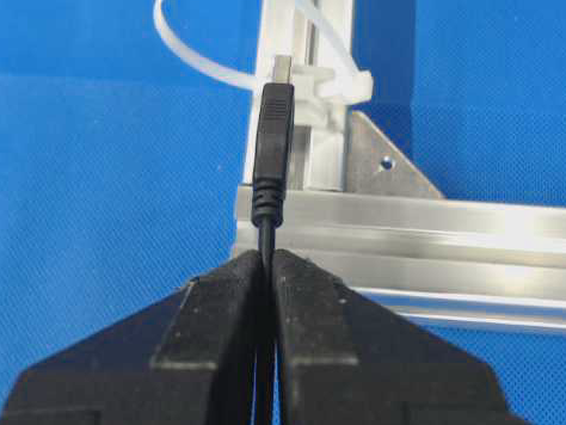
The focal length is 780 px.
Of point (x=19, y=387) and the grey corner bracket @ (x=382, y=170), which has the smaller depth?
Point (x=19, y=387).
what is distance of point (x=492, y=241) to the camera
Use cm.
21.4 cm.
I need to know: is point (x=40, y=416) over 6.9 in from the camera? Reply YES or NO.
NO.
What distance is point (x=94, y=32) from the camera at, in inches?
10.8 in.
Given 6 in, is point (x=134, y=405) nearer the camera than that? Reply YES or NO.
YES.
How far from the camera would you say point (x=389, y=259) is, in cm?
21.2 cm.
